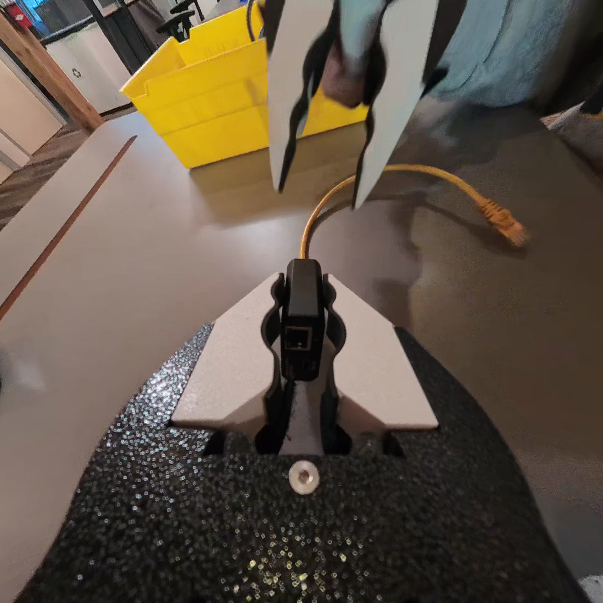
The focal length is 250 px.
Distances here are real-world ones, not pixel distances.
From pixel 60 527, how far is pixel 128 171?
1.543 feet

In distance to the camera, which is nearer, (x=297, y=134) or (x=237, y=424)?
(x=237, y=424)

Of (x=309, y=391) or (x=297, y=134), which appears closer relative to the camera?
(x=309, y=391)

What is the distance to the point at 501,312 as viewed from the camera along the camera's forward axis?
15.5 cm

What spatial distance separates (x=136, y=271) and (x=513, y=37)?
0.393m

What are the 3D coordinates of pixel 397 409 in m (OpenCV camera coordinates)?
(0.025, 0.028, 0.066)

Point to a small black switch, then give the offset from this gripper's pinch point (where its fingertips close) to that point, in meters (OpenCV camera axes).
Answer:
(302, 306), offset (0.000, 0.019, -0.033)

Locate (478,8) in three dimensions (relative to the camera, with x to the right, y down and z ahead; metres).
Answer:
(0.126, -0.209, 0.180)

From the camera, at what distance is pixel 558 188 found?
192 mm

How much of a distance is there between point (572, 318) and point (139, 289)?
336mm

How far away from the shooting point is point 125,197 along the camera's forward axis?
1.234 feet

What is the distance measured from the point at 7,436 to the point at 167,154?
0.418 m

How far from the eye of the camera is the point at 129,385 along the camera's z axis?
0.197 meters

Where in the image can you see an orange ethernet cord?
[329,192]

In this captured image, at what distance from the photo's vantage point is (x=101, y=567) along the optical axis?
3.9cm

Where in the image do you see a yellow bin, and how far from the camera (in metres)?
[228, 107], 0.298 metres

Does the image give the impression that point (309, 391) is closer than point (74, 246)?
Yes

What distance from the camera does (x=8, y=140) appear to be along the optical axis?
3.073 metres

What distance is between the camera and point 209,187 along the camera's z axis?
330 mm

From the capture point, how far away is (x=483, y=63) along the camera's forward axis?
0.211 metres
